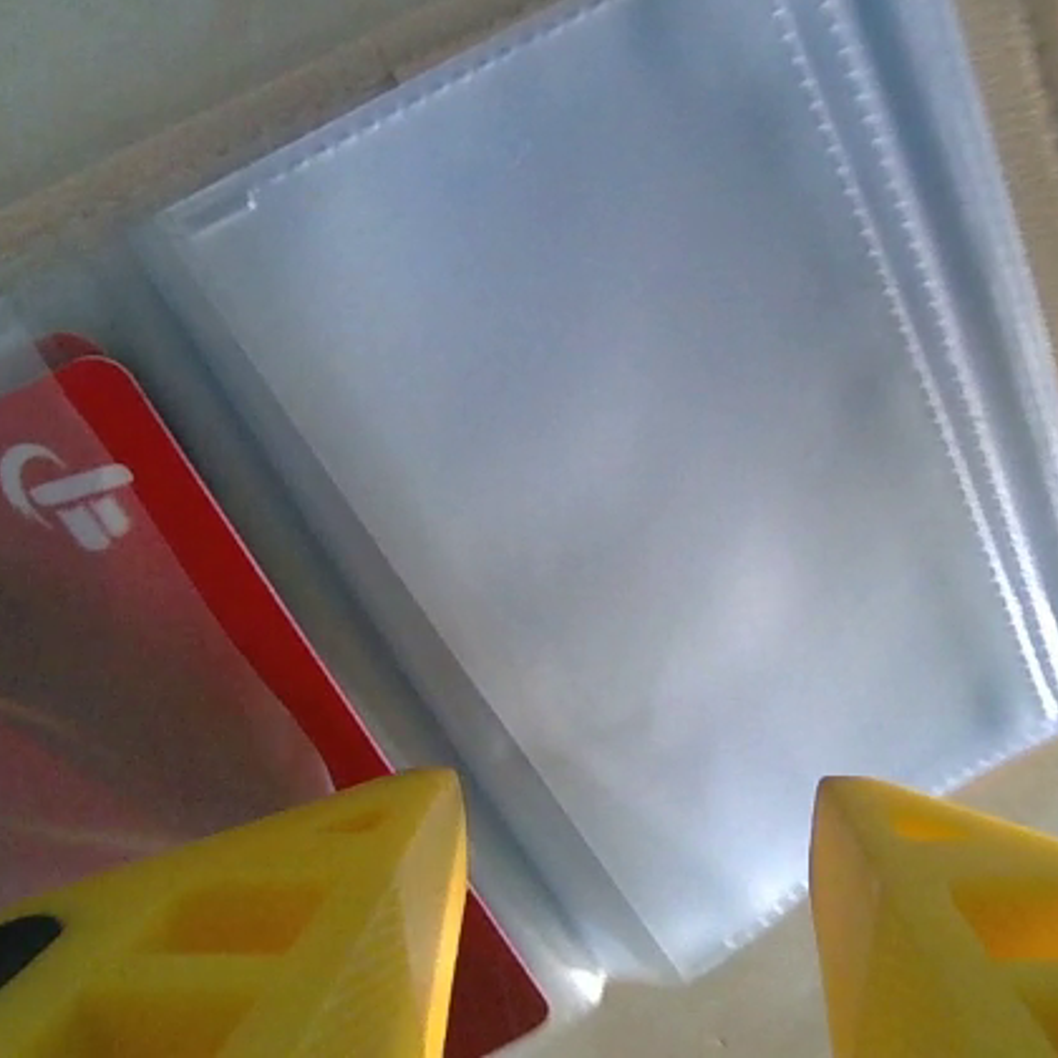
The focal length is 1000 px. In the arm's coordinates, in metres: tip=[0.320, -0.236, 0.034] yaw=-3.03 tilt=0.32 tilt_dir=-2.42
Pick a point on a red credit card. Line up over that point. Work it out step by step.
Red credit card: pixel (56, 603)
Spot straight below the gripper: (613, 764)
Offset right in the image ≈ -0.050 m
Offset up in the image ≈ 0.024 m
Image right, in the arm's axes = (cos(yaw), sin(yaw)) = (cos(-3.03), sin(-3.03)) = (-0.994, -0.111)
Image up, in the arm's axes = (-sin(yaw), cos(yaw)) = (0.111, -0.994)
Move = offset right · image right + offset up · image up = -0.050 · (-0.994, -0.111) + 0.024 · (0.111, -0.994) = (0.052, -0.018) m
Goal = tip + move = (0.320, -0.236) + (0.052, -0.018) = (0.372, -0.254) m
Distance to move = √(0.052² + (-0.018)²) = 0.055 m
Lined up before moving (within 0.02 m)? 0.055 ≥ 0.02, so no
